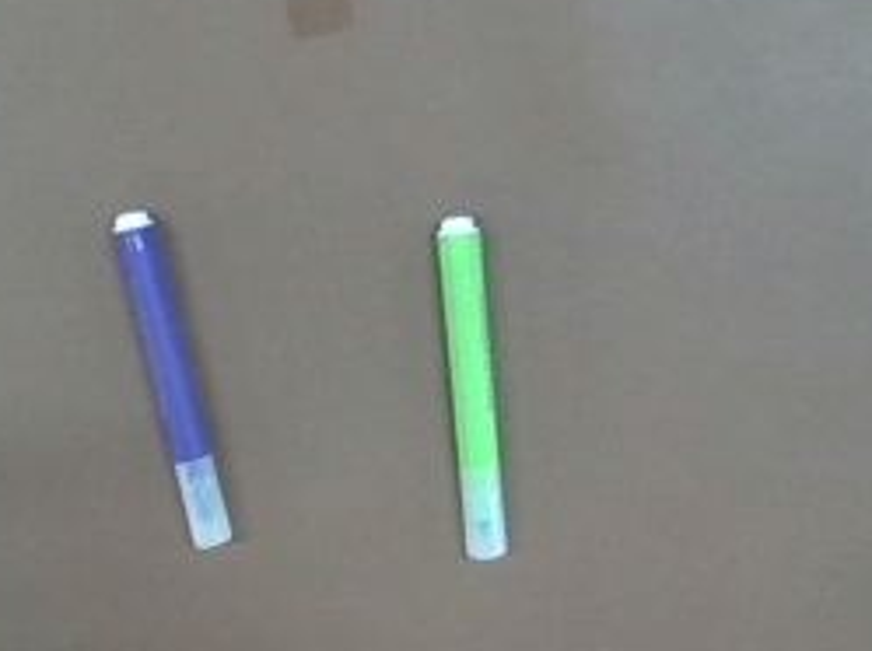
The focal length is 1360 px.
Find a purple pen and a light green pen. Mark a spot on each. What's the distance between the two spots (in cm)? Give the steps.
Purple pen: at (138, 232), depth: about 51.4 cm
Light green pen: at (457, 239), depth: about 51.0 cm
Offset in the image plane: about 12.0 cm
Depth offset = 51.4 - 51.0 = 0.4 cm
Total distance = sqrt(offset in the image plane^2 + depth offset^2) = sqrt(12.0^2 + 0.4^2) = 12.0 cm
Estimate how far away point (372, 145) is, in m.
0.513
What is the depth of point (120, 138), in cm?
51.4
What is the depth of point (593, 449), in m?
0.534
